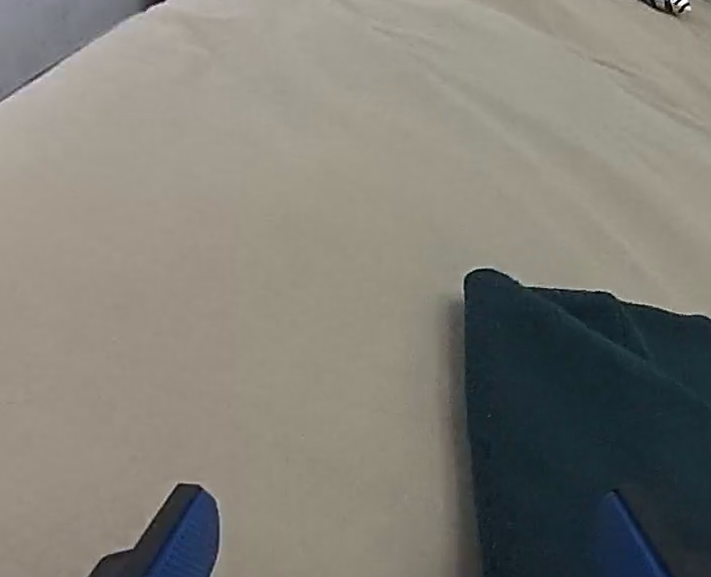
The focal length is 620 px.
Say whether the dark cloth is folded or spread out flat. The dark cloth looks folded.
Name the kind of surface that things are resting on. A beige, cloth-like surface
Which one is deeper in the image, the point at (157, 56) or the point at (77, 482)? The point at (157, 56).
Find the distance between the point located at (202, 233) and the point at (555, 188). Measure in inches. 7.9 inches.
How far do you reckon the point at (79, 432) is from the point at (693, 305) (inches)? 11.3 inches.
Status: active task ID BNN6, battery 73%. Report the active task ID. BNN6
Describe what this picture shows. A gripper with blue-padded fingers is over a beige fabric-like surface, with a dark green cloth at the right and a bit of a black-and-white striped item at the top right.
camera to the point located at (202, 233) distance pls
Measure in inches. 9.6 inches.
